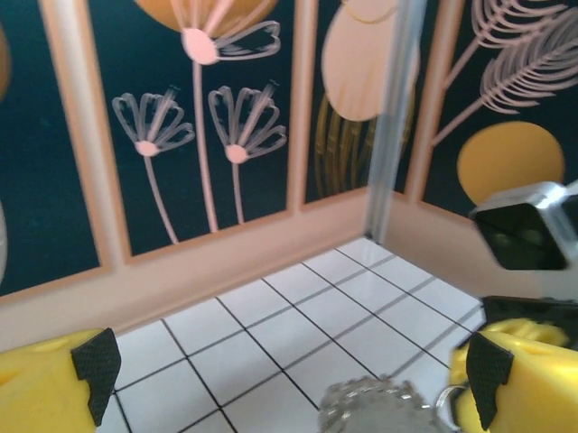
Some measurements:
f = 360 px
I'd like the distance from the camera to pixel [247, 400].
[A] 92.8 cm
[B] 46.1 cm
[B]
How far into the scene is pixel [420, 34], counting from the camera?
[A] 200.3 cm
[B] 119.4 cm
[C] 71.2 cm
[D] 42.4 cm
[C]
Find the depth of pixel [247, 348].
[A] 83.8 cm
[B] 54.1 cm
[B]
